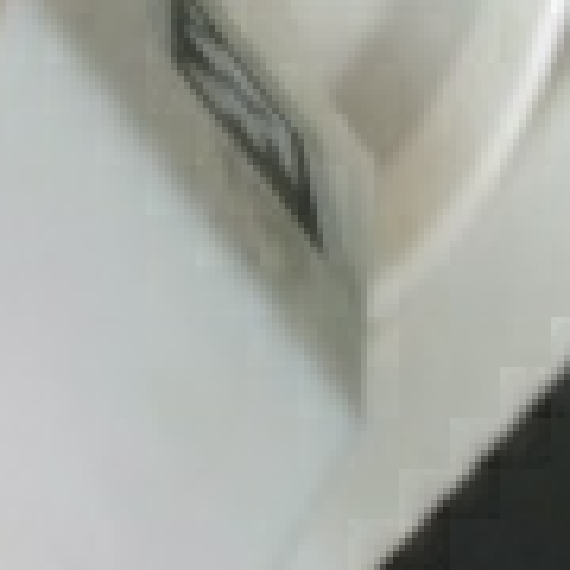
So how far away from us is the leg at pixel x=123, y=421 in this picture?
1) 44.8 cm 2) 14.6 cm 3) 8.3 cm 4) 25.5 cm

3) 8.3 cm

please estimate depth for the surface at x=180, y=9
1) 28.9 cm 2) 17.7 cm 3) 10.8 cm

3) 10.8 cm

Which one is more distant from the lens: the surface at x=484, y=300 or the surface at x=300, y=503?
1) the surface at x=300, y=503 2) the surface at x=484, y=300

2) the surface at x=484, y=300

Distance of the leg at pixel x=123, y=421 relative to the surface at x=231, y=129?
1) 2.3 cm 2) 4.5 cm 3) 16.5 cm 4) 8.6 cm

1) 2.3 cm

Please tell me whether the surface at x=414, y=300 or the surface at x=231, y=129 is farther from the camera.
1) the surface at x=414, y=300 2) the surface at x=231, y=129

1) the surface at x=414, y=300

